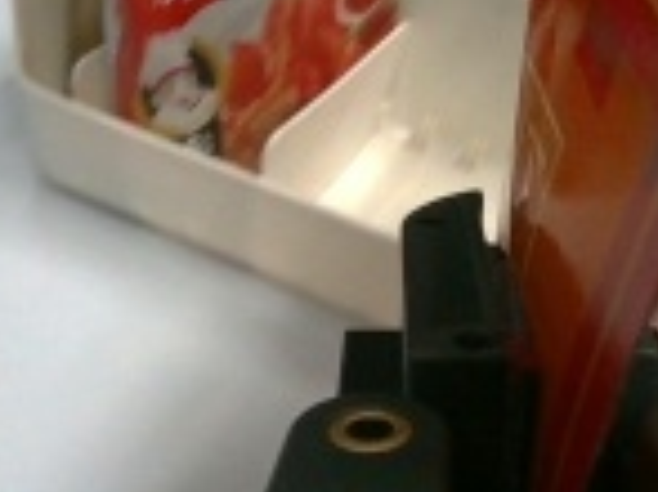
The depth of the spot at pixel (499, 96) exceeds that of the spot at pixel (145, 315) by 3 inches.
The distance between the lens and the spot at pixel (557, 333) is 3 inches.
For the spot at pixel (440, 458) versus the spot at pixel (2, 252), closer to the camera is the spot at pixel (440, 458).
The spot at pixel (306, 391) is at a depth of 13 inches.
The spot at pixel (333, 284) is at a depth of 14 inches.
